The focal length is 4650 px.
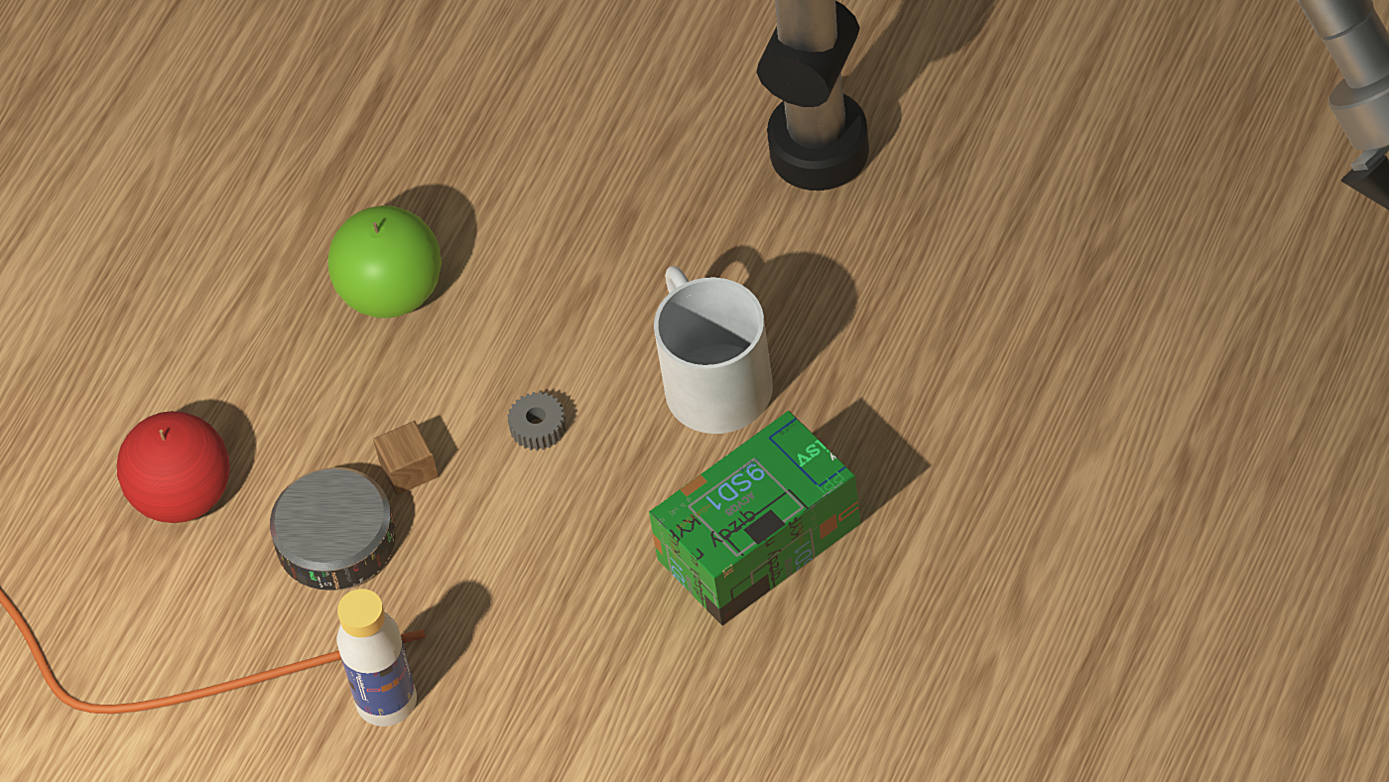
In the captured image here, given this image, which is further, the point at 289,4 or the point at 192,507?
the point at 289,4

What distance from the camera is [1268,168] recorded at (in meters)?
3.375

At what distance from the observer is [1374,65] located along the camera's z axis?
3.116 m

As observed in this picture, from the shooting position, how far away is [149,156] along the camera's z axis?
3472mm

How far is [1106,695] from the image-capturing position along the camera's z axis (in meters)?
3.145

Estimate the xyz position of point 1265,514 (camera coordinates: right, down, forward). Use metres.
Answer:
(0.395, 0.085, 3.213)

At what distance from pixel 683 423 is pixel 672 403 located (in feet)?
0.060

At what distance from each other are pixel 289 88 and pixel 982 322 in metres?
0.568

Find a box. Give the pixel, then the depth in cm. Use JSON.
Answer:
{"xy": [755, 517], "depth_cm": 317.3}

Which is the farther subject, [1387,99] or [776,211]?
[776,211]

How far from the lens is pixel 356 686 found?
3144 millimetres

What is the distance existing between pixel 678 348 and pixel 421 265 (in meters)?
0.194

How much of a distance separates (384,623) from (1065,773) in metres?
0.467

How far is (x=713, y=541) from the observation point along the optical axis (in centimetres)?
316.5

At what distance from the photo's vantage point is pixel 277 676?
320.8cm

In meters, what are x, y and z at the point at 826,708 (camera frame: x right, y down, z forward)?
(0.090, 0.215, 3.159)

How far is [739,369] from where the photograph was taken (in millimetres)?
3233
